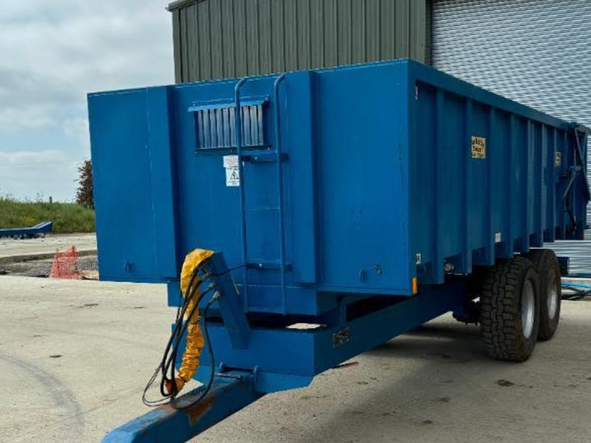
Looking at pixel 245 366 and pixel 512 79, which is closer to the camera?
pixel 245 366

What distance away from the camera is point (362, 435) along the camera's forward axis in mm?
5298

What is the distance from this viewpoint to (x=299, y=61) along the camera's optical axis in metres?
17.0

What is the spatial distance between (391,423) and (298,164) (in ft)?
7.32

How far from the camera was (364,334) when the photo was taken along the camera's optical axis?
5.44 meters

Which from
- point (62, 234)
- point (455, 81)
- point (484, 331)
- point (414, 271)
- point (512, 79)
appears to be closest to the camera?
point (414, 271)

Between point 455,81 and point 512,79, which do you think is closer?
point 455,81

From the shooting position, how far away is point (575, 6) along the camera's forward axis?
1471 cm

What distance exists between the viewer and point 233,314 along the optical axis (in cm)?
475

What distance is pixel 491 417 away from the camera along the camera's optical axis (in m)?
5.55

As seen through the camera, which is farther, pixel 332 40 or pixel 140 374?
pixel 332 40

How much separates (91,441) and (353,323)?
208cm

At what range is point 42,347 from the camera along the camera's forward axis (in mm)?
8844

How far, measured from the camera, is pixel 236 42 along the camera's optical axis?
17.7 m

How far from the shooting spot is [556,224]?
8663 millimetres

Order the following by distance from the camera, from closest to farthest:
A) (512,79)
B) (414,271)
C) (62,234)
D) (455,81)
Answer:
(414,271) < (455,81) < (512,79) < (62,234)

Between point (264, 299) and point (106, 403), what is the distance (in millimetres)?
2282

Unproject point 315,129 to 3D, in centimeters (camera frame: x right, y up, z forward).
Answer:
(13, 57, 459)

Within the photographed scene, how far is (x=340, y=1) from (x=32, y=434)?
13.0 metres

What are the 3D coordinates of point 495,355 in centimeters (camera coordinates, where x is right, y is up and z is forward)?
(198, -133, 715)

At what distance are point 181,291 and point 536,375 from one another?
3.86 meters

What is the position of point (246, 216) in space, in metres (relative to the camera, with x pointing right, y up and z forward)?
(-0.32, 0.03, 4.87)

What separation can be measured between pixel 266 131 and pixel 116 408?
2876mm
